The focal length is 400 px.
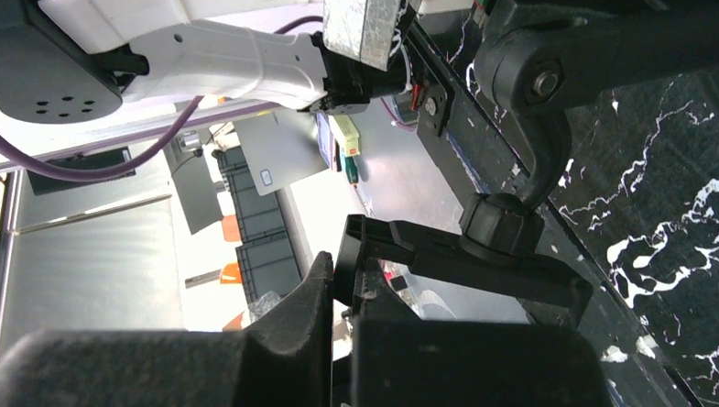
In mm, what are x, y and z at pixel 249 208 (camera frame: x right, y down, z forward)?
(-720, 34, 2628)

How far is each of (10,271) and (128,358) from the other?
3.690 metres

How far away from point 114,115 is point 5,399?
0.849m

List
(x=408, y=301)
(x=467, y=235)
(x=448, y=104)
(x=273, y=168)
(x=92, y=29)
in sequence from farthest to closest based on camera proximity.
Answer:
(x=273, y=168)
(x=408, y=301)
(x=448, y=104)
(x=92, y=29)
(x=467, y=235)

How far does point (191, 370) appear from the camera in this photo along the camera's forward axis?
0.031 metres

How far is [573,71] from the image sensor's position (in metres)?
0.097

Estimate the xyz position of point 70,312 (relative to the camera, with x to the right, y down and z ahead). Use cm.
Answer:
(-191.3, 72.1, 264.0)

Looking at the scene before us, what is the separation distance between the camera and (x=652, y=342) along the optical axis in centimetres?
25.5

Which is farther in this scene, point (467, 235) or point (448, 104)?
point (448, 104)

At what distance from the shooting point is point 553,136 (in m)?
0.108

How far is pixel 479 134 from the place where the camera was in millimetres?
395

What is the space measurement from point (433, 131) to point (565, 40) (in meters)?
0.392

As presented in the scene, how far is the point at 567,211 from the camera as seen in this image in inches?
11.79

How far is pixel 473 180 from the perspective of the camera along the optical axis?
0.422 meters

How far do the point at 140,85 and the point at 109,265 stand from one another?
9.965ft

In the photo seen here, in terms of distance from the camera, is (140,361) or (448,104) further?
(448,104)

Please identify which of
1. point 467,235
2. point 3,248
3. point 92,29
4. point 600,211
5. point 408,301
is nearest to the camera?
point 467,235

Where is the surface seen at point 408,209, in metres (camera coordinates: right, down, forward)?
(0.083, 0.010, 0.667)

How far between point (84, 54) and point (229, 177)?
2.657 metres

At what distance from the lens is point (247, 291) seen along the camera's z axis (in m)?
2.325

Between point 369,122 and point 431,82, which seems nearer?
point 431,82

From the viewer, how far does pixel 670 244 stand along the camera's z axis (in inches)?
8.78

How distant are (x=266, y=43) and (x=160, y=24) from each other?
0.148 metres
